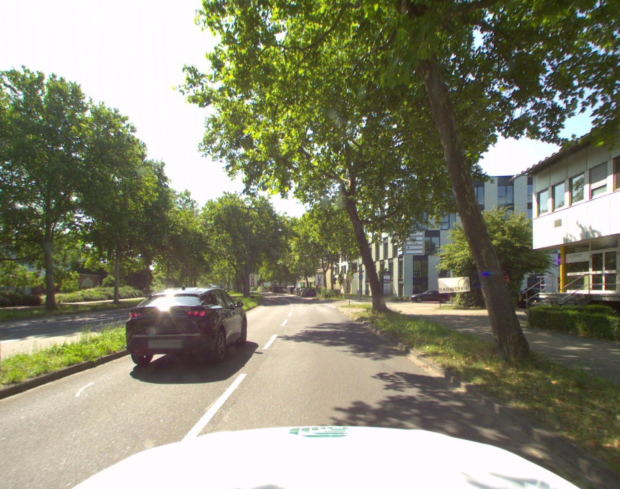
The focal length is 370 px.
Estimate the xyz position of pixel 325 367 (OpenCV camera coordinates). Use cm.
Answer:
(30, 243, 708)

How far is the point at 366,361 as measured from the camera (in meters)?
7.57

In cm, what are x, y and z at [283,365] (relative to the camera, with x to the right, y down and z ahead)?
(-56, 250, 737)

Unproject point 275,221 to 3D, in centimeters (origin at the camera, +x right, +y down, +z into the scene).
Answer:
(-484, -302, 5238)

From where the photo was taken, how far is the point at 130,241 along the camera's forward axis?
43210mm

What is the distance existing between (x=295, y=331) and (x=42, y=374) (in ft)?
27.1

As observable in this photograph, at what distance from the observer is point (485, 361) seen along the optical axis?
640 cm

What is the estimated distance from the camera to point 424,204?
21502 mm

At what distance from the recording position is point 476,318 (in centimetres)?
1829

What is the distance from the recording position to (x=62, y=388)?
5952mm

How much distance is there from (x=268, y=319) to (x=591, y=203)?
17176 millimetres

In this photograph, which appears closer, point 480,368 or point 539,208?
point 480,368

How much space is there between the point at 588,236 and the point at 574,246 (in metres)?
3.23

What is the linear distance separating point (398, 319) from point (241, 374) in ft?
36.2

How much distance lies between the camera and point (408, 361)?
7.46 metres

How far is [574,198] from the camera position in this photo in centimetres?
2299

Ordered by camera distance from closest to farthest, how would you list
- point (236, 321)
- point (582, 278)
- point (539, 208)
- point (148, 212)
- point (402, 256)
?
point (236, 321) → point (582, 278) → point (539, 208) → point (148, 212) → point (402, 256)

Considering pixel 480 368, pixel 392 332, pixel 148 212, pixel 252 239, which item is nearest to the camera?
pixel 480 368

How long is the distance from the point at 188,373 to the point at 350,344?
474cm

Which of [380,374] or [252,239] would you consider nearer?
[380,374]

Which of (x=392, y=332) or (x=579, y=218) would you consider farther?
(x=579, y=218)

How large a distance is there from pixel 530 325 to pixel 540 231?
34.2 feet

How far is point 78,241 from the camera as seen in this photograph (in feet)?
122
